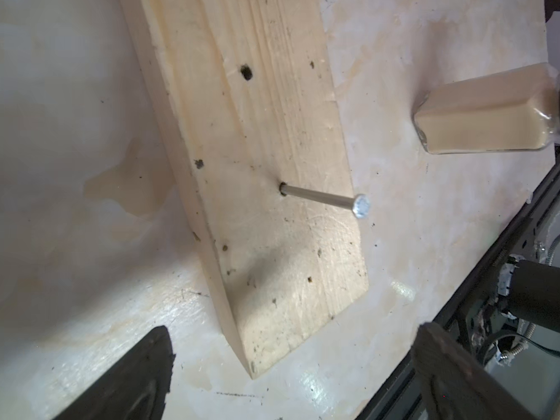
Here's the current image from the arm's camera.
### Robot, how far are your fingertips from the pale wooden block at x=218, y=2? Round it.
12 centimeters.

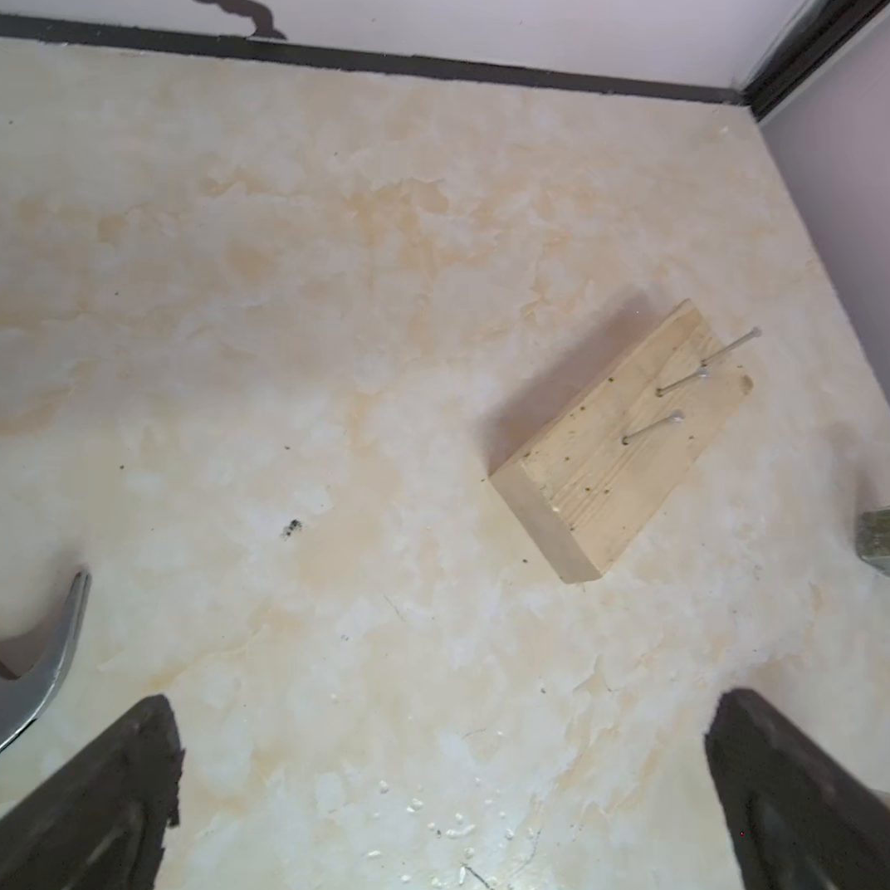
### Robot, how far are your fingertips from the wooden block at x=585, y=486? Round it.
25 centimeters.

